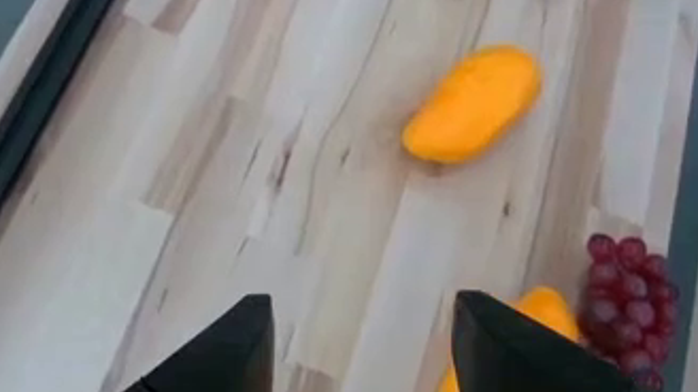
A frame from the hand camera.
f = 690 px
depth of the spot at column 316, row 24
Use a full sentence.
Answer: From where the picture was taken, the spot at column 316, row 24 is about 490 millimetres away.
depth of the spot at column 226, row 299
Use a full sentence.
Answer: From where the picture was taken, the spot at column 226, row 299 is about 412 millimetres away.
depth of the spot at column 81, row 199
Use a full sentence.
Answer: From where the picture was taken, the spot at column 81, row 199 is about 407 millimetres away.
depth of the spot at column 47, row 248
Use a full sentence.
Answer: From where the picture was taken, the spot at column 47, row 248 is about 392 millimetres away.
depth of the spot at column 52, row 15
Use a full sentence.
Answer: From where the picture was taken, the spot at column 52, row 15 is about 433 millimetres away.
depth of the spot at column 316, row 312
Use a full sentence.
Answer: From where the picture was taken, the spot at column 316, row 312 is about 424 millimetres away.
